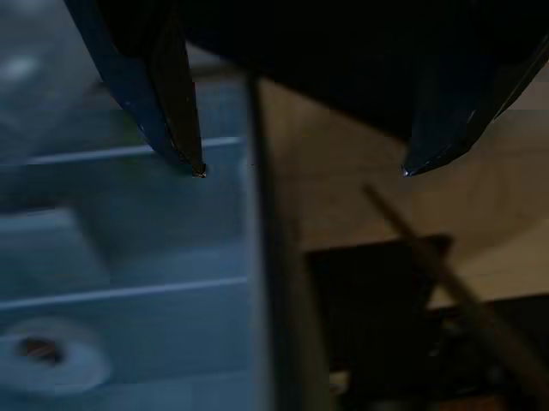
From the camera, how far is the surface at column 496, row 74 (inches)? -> Its depth is about 2.7 in.
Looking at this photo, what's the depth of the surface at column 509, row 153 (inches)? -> Approximately 36.2 in.
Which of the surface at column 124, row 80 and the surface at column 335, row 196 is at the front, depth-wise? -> Should be the surface at column 124, row 80.
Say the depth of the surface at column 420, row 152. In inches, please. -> I'd estimate 4.0 in.
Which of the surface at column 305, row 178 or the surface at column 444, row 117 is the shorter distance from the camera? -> Going with the surface at column 444, row 117.
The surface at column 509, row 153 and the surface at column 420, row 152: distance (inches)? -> I get 39.9 in.
